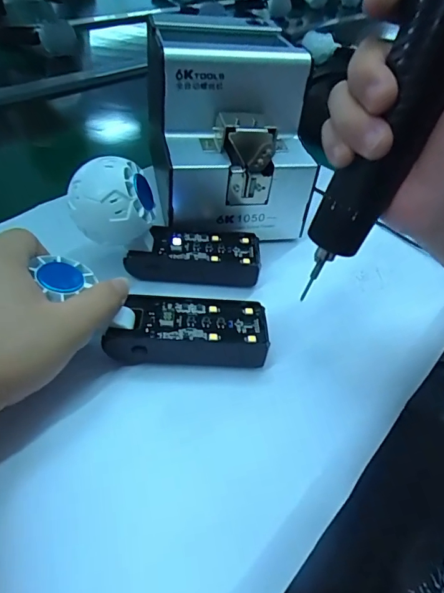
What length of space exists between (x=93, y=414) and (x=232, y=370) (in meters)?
0.094

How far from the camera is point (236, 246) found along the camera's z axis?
35.3 centimetres

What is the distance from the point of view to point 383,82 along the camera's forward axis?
0.202 metres

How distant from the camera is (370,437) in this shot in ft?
0.893

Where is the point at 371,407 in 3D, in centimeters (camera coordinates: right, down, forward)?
(9.9, 7.3, 28.3)

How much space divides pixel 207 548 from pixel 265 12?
1.375 meters

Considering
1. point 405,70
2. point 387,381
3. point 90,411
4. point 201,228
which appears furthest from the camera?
point 201,228

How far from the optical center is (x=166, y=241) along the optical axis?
0.353m

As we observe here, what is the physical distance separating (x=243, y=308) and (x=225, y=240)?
0.249 feet

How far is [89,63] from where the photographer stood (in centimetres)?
128.4

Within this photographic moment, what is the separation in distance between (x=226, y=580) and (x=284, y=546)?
0.114 feet

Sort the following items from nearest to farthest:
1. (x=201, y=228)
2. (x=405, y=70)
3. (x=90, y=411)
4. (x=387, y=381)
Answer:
(x=405, y=70) → (x=90, y=411) → (x=387, y=381) → (x=201, y=228)

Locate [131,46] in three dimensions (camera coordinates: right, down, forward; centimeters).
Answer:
(-26.3, -72.9, 125.3)

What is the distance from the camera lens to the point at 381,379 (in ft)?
0.973

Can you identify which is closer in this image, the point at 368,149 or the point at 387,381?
the point at 368,149

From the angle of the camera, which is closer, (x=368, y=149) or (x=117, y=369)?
(x=368, y=149)

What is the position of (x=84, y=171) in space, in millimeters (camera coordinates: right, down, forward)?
(-97, -88, 303)

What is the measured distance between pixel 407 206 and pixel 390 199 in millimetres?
10

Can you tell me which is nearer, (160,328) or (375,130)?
(375,130)

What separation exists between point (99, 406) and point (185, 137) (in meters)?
0.230

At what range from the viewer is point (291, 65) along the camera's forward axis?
0.349m

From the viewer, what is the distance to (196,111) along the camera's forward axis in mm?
352

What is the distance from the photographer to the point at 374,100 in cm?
20.6
